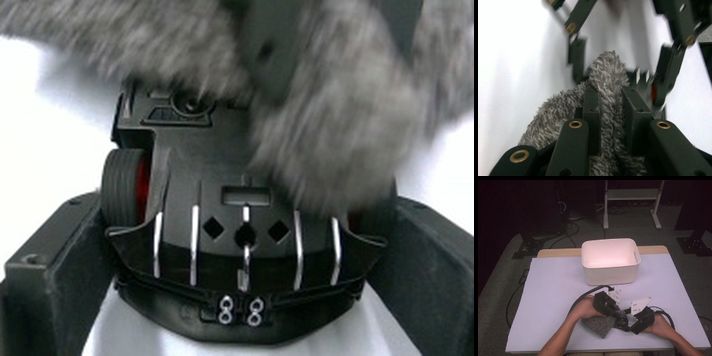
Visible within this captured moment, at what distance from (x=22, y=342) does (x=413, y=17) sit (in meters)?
0.085

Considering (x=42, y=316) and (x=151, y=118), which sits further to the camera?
(x=151, y=118)

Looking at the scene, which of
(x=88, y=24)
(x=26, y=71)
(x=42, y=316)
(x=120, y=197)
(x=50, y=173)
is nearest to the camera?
(x=42, y=316)

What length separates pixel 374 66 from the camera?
64 mm

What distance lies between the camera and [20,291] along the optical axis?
0.058 metres

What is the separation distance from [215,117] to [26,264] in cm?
5.0

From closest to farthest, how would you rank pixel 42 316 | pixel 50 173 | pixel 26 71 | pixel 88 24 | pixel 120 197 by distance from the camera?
pixel 42 316 → pixel 120 197 → pixel 88 24 → pixel 50 173 → pixel 26 71

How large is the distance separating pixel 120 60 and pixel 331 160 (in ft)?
0.202

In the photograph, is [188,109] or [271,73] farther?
[188,109]

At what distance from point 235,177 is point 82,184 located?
64mm

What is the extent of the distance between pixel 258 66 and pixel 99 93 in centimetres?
9.2

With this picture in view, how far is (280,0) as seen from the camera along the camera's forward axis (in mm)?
67

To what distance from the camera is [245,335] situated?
82 millimetres

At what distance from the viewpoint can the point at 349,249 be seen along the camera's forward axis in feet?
0.260

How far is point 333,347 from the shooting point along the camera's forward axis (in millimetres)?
103

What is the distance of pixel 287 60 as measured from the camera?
69mm

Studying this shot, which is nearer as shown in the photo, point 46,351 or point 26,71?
point 46,351

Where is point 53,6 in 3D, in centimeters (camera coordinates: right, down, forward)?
(-5.0, -4.7, 10.4)

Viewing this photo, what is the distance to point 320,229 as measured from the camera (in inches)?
3.10

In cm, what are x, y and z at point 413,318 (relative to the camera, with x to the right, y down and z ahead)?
(3.4, 2.7, 7.8)

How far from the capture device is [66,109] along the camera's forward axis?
0.453ft

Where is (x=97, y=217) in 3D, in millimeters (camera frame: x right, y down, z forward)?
(-28, 8, 77)

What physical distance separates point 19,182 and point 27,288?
0.076m
